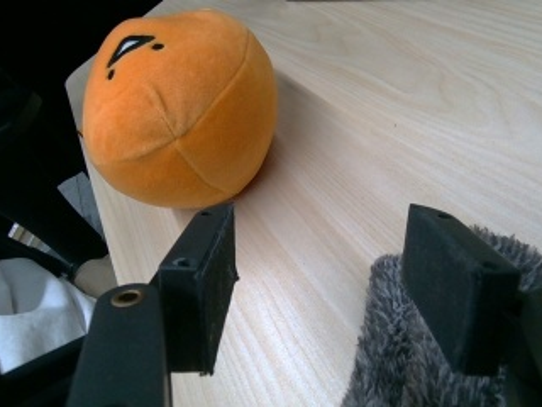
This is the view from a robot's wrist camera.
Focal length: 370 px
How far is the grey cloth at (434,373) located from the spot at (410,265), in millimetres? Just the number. 36
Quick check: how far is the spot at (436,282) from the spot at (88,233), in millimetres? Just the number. 551
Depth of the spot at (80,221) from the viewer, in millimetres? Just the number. 531
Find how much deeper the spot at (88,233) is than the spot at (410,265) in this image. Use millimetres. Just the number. 445
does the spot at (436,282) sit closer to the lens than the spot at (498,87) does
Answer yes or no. yes
